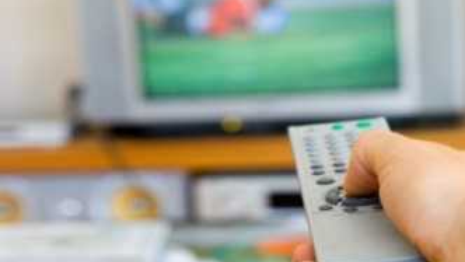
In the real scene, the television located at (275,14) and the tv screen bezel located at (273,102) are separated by 0.17 m, point to point.
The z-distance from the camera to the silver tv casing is 3.08 m.
